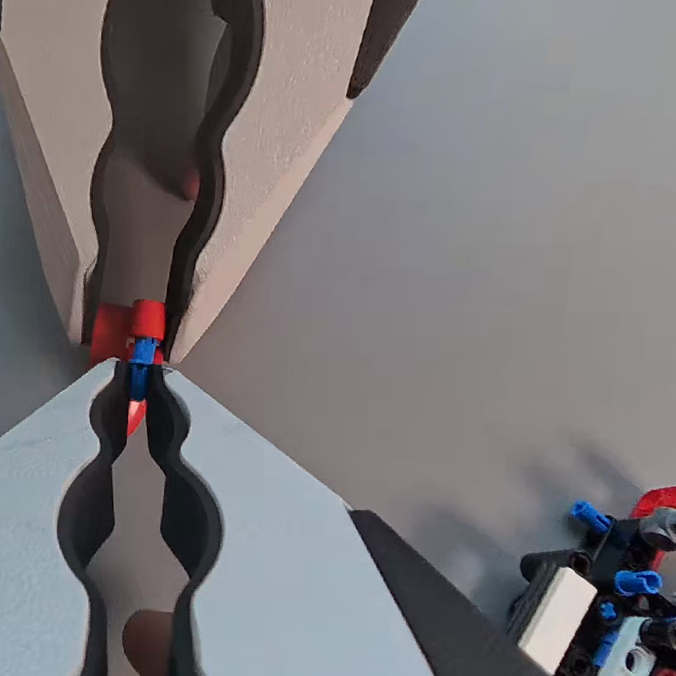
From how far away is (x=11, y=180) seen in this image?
17.0 cm

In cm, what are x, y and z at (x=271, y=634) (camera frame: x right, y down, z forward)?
(-0.8, 3.3, 7.4)

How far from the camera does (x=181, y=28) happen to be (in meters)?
0.208

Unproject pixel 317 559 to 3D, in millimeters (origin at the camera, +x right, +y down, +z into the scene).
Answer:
(-3, 28, 86)

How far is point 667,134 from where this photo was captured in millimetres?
273

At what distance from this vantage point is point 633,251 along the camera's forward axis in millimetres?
250

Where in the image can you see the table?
(578, 186)

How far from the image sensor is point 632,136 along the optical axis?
0.874 ft

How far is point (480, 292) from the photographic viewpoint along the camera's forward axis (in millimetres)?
221

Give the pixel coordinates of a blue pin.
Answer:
[141, 351]

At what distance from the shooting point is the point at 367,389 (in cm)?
19.4

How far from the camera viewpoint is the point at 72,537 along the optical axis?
0.281 feet
